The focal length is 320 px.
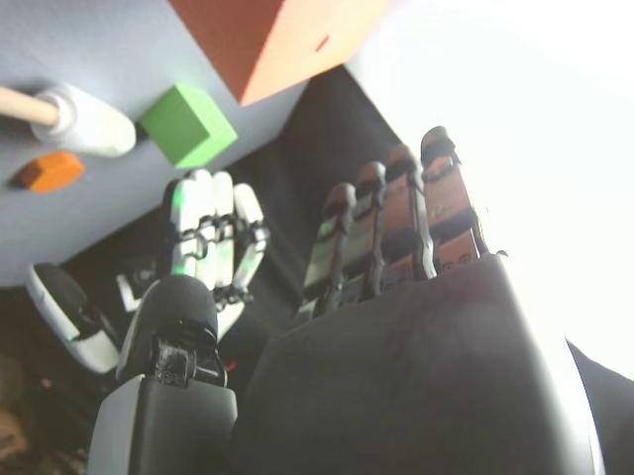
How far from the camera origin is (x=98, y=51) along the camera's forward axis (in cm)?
23.3

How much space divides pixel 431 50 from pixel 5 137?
0.561 metres

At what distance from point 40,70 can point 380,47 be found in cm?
50.9

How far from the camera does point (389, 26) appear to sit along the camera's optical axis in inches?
21.37

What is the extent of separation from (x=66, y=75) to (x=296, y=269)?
682 millimetres

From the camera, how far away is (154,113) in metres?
0.352

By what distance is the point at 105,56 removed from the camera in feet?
0.793

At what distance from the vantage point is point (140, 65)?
10.87 inches

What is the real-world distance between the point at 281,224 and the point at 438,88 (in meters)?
0.500

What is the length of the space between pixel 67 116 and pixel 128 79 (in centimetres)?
8.1

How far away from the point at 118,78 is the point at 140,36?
0.048 metres

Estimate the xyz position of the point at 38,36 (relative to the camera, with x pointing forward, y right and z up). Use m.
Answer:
(0.191, -0.183, 0.132)

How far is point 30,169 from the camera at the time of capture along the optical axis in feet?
0.986

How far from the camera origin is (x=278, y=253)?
88.0 cm

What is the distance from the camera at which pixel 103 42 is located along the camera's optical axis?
228mm

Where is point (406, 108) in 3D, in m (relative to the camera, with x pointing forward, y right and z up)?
(0.608, 0.126, 0.269)

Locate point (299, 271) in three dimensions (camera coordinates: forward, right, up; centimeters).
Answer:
(88.8, -10.8, -5.2)

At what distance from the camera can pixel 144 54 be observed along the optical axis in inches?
10.51
